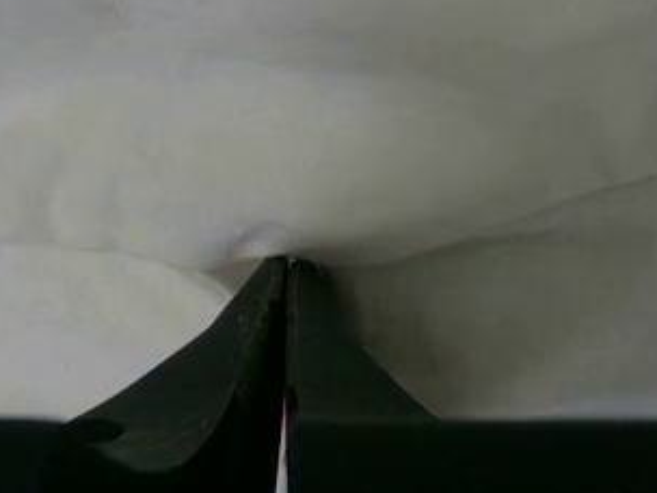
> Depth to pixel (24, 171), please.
Depth: 160 mm.
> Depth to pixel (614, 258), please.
That's 129 mm.
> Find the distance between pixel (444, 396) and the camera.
I'd say 150 mm.
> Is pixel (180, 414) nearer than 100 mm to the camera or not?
yes
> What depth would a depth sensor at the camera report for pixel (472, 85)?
Somewhere near 120 mm.
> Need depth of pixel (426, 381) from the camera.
I'd say 150 mm.
